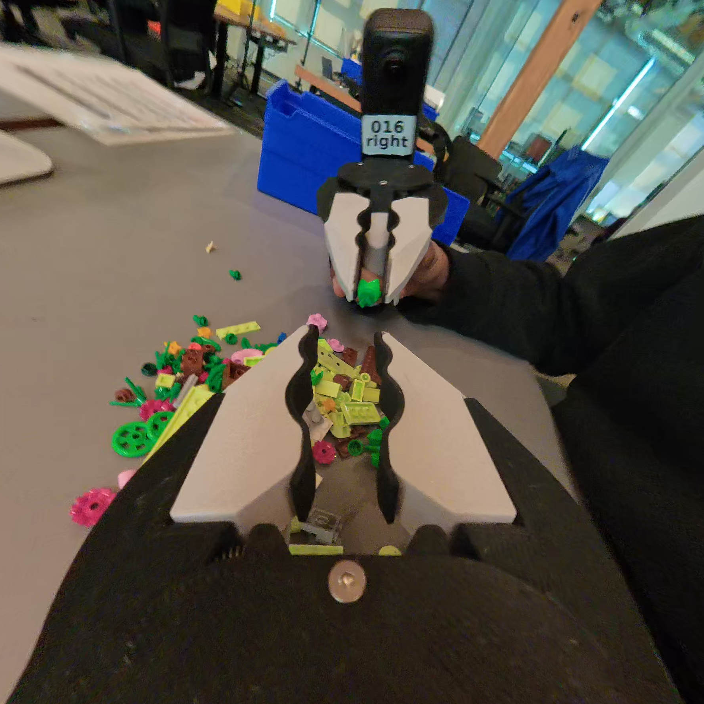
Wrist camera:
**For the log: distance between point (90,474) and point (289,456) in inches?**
4.9 inches.

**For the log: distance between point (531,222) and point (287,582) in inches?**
85.3 inches.

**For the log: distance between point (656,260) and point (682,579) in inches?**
11.0 inches.

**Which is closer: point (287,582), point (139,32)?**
Point (287,582).

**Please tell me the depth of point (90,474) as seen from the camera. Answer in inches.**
5.5 inches.

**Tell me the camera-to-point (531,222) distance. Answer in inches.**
71.4 inches.

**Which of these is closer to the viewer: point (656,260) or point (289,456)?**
Point (289,456).

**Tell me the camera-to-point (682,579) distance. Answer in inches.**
7.3 inches.

